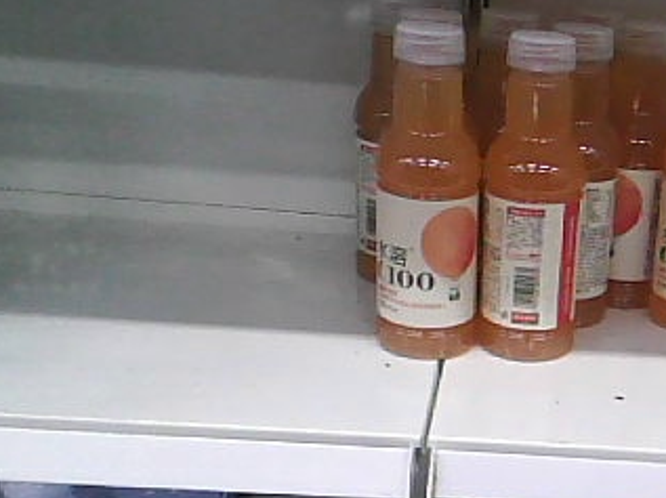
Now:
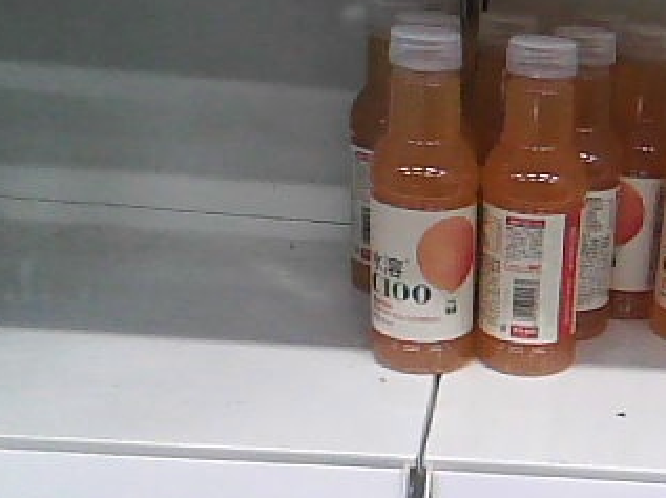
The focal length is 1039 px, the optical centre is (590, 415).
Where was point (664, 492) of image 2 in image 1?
[660, 471]
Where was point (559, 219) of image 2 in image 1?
[559, 209]
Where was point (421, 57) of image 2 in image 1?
[424, 52]
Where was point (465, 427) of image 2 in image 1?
[468, 409]
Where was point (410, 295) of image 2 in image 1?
[414, 282]
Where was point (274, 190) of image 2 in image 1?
[280, 183]
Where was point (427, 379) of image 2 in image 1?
[431, 364]
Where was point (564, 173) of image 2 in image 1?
[563, 164]
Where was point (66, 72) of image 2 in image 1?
[77, 67]
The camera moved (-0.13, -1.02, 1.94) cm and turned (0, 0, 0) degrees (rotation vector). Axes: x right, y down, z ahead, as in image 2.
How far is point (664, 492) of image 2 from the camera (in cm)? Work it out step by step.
Match in image 1: (660, 471)
Lens distortion: small
Corrected for the turn = (660, 471) rotated by (0, 0, 0) degrees = (660, 471)
Shift in y = 471 - 492 = -21 px
Pixels from centre = 471 - 415 = 56 px
Depth = (focal length * move down - pixels from centre * move ahead) / shift = (1039 * (-1.02) - 56 * 1.94) / (-21) = (-1059.78 - 108.64) / (-21) = -1168.42 / (-21) = 55.6 cm
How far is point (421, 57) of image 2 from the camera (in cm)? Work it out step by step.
Match in image 1: (424, 52)
Lens distortion: small
Corrected for the turn = (424, 52) rotated by (0, 0, 0) degrees = (424, 52)
Shift in y = 52 - 57 = -5 px, too small to triangulate
Estimated depth ≈ 56.9 cm
